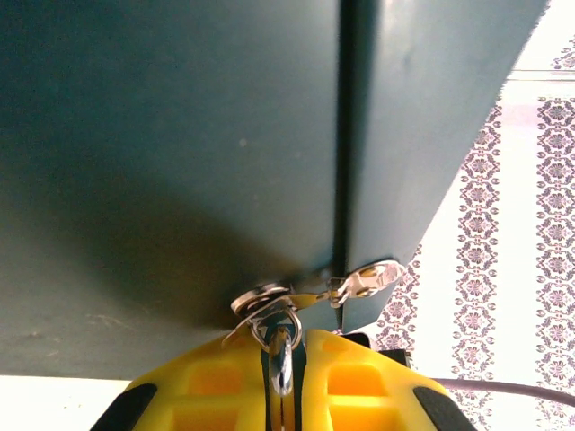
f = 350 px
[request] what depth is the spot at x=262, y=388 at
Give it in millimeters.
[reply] 63 millimeters
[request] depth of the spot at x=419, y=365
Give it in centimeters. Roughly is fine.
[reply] 64 centimeters
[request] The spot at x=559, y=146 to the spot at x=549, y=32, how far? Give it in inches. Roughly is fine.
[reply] 8 inches
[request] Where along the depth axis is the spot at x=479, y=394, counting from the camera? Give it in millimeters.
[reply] 610 millimeters
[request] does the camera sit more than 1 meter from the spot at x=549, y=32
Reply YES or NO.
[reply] NO
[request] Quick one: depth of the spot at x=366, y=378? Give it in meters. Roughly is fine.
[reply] 0.07 meters
